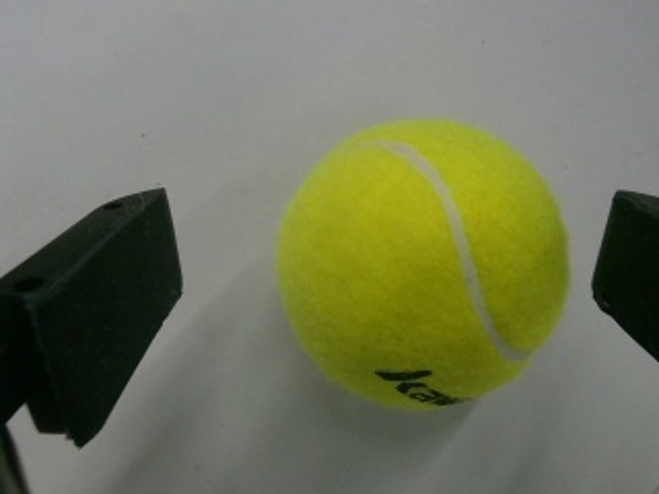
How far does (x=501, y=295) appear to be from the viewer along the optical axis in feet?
0.249

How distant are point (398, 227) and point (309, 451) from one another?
76 millimetres

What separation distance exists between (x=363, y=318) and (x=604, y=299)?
5.1 cm

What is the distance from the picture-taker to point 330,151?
0.148 meters

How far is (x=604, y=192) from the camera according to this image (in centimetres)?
15.2

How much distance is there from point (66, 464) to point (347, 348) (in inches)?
3.33

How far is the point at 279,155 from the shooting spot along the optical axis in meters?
0.146

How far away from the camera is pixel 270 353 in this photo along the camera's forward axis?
5.03 inches

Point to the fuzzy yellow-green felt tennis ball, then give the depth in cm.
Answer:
[423, 264], 7.5 cm

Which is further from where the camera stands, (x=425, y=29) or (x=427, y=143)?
(x=425, y=29)

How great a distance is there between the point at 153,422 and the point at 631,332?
115mm

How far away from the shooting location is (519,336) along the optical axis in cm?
8.0

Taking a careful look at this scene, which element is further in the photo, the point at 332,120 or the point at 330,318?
the point at 332,120

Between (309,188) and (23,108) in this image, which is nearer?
(309,188)

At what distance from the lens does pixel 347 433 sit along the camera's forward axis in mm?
123

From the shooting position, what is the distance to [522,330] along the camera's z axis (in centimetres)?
8.0

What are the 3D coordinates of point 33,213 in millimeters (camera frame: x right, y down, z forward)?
(-86, -10, 135)

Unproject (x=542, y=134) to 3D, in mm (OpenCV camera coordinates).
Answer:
(77, -41, 157)
